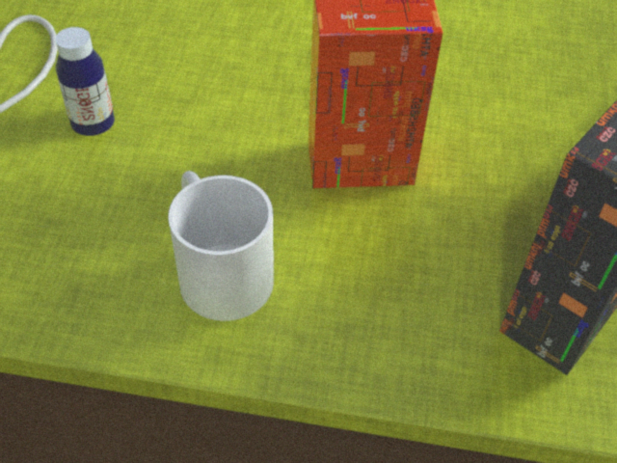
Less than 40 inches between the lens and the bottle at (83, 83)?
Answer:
yes
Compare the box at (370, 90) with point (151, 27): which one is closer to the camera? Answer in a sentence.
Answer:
In this photo, of the box at (370, 90) and point (151, 27), the one closer to the camera is the box at (370, 90).
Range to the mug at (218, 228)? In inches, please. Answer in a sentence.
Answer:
In camera coordinates, the mug at (218, 228) has a depth of 27.2 inches.
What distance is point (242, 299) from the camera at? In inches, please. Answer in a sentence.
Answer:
The distance between the camera and point (242, 299) comes out to 25.5 inches.
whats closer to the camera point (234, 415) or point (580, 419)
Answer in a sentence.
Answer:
Measured from the camera, the closer of point (234, 415) and point (580, 419) is point (580, 419).
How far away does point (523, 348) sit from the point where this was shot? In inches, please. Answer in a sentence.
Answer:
The depth of point (523, 348) is 25.8 inches.
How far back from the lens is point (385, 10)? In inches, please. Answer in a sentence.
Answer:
The camera is separated from point (385, 10) by 25.4 inches.
